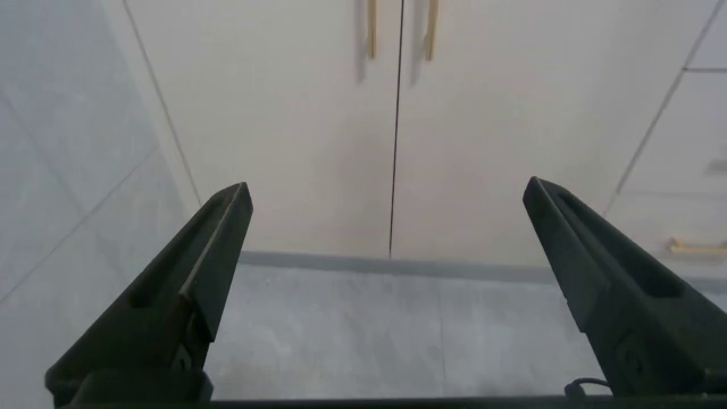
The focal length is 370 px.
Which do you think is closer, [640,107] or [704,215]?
[640,107]

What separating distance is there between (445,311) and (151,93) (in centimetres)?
77.8

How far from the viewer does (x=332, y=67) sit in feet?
1.919

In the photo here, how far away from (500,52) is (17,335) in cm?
75.7

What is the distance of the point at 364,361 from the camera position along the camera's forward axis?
813mm

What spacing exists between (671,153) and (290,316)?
843mm

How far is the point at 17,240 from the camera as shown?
1.496 feet

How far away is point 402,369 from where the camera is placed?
2.618 feet

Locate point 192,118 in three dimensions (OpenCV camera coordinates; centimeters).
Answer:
(-30.9, -16.9, 67.2)

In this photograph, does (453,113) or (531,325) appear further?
(531,325)

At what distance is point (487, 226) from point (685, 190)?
36.0cm

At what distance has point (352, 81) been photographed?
23.52 inches

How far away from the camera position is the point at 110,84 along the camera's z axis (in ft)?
1.913

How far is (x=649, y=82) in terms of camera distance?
551 millimetres

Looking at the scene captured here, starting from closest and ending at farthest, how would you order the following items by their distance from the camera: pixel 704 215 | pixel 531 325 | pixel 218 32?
pixel 218 32 < pixel 704 215 < pixel 531 325

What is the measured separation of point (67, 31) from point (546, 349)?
1.043m

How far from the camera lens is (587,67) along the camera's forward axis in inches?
21.49

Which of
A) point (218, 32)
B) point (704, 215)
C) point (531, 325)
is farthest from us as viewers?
point (531, 325)

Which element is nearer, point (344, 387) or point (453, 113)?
point (453, 113)

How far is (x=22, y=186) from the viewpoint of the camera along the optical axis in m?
0.457

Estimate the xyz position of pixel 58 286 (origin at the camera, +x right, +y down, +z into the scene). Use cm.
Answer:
(-42.9, 10.7, 51.7)

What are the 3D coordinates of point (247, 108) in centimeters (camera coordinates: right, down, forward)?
(-20.1, -18.0, 64.9)

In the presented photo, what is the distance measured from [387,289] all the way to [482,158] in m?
0.443
